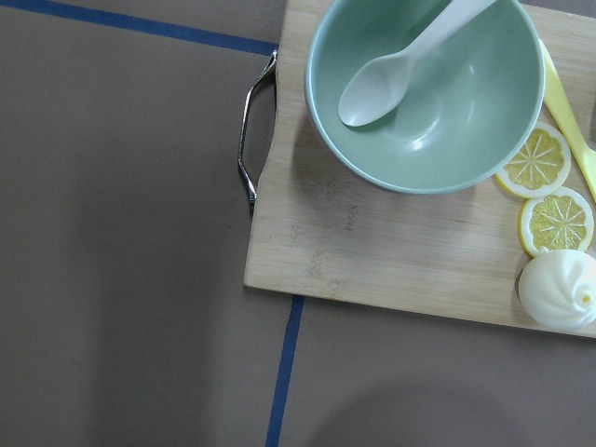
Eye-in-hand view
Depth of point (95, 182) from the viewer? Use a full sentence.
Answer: From the look of it, point (95, 182) is 32 centimeters from the camera.
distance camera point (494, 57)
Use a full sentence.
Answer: In camera coordinates, point (494, 57) has a depth of 27 centimeters.
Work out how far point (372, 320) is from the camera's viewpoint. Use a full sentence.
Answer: From where the picture was taken, point (372, 320) is about 33 centimeters away.
